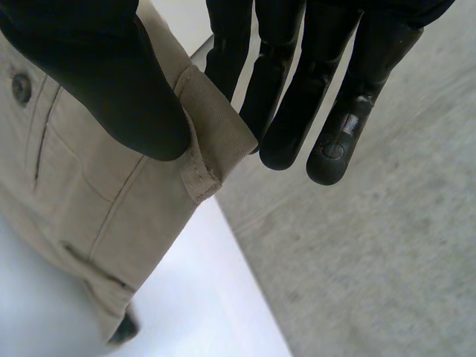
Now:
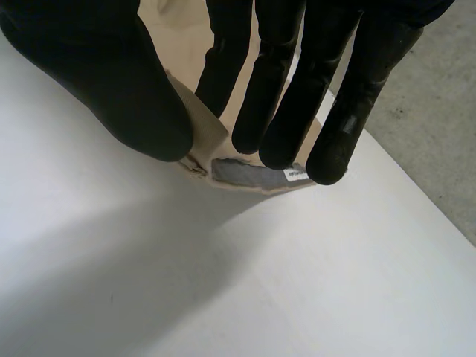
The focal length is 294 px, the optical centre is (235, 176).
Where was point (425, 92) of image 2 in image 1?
[316, 286]
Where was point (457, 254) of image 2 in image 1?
out of view
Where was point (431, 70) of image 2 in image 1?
[322, 269]
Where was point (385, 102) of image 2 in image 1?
[285, 283]
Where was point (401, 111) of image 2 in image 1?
[296, 295]
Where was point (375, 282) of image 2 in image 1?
out of view
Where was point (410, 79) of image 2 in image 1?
[306, 271]
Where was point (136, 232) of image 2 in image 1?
out of view
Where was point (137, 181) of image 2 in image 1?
out of view
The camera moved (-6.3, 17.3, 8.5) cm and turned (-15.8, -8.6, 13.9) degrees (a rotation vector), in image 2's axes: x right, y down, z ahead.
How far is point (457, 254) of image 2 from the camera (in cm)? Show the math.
Match in image 1: out of view, so can't triangulate
Depth ≈ 50.7 cm
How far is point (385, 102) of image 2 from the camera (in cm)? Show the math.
Match in image 1: (285, 283)
Lens distortion: small
Corrected for the turn = (285, 283) rotated by (15.8, 8.6, -13.9) degrees = (342, 181)
Shift in y = 181 − 102 = 79 px
Pixels from centre = 181 − 176 = 5 px
Depth = (focal length × move down − pixels from centre × move ahead) / shift = (294 × 17.3 − 5 × 8.5) / 79 = (5086.2 − 42.5) / 79 = 5043.7 / 79 = 63.8 cm
